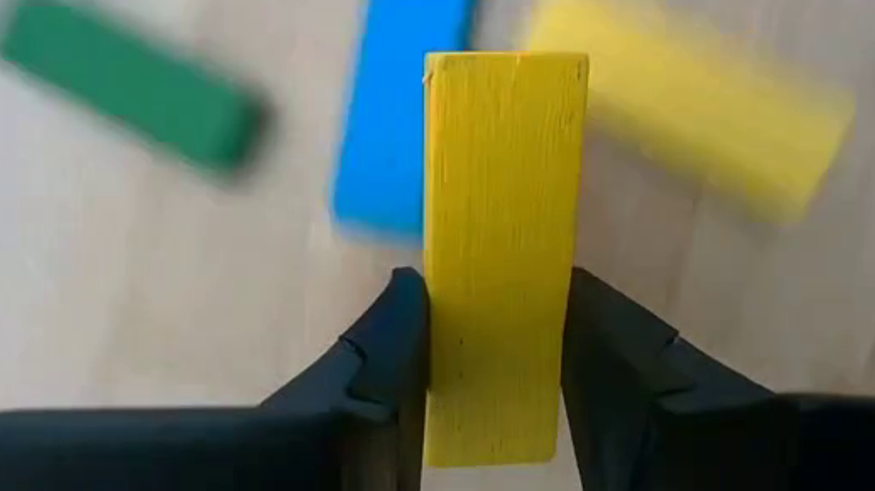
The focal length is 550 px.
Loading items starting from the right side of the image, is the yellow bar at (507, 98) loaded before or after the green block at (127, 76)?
Before.
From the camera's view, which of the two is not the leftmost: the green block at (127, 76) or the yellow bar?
The yellow bar.
